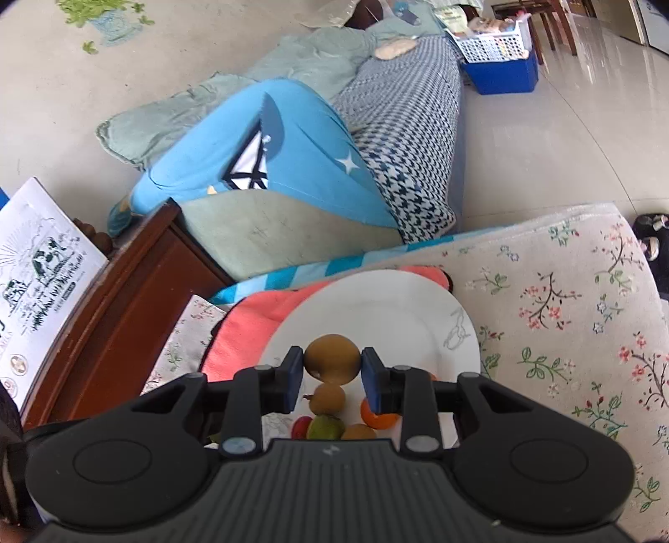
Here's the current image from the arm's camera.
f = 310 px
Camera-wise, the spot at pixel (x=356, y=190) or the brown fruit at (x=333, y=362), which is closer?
the brown fruit at (x=333, y=362)
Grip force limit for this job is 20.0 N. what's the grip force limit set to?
20.0 N
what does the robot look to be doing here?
picking fruit from a plate
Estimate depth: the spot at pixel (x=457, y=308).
22.7 cm
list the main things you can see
gripper, plate, assorted fruit, pink cloth, floral cloth, bed, pillows, blue basket
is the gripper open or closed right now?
It's partly open, with a round brown item between the fingertips.
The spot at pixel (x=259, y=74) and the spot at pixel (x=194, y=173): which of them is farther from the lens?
the spot at pixel (x=259, y=74)
